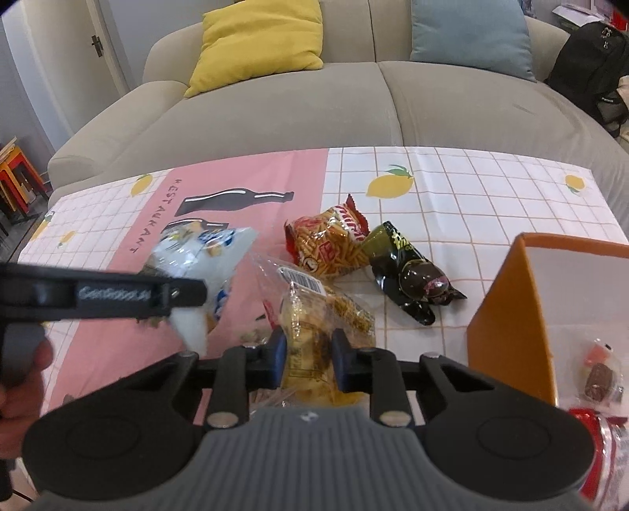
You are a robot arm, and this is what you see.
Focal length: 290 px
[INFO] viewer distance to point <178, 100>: 35.7 in
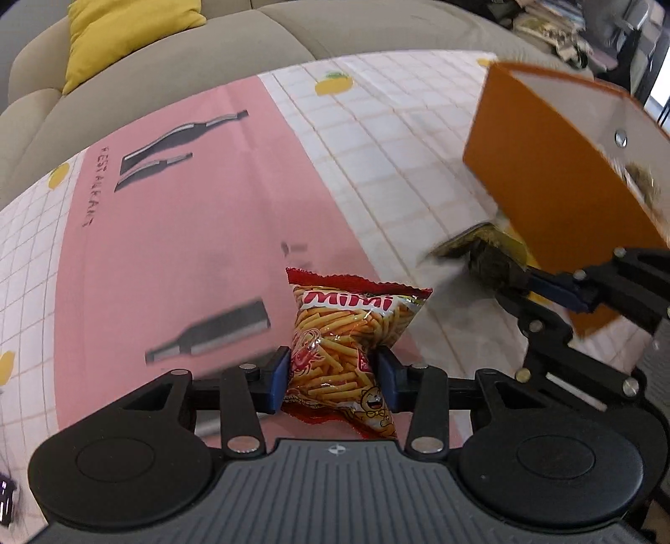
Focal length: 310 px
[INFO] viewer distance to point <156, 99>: 15.7 in
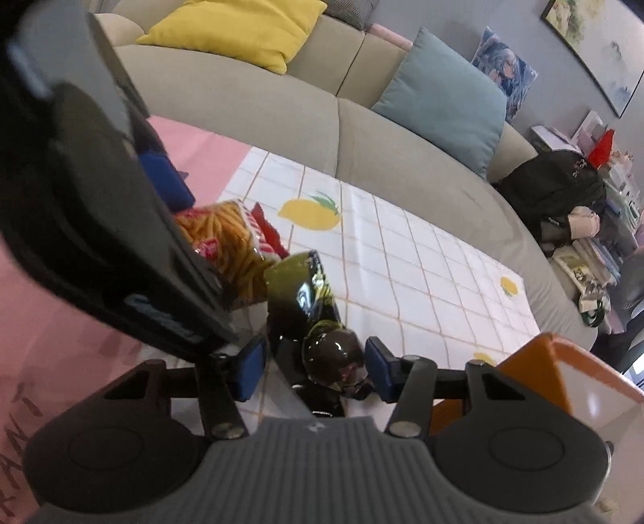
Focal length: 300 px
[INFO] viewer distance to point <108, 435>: 1.7 in
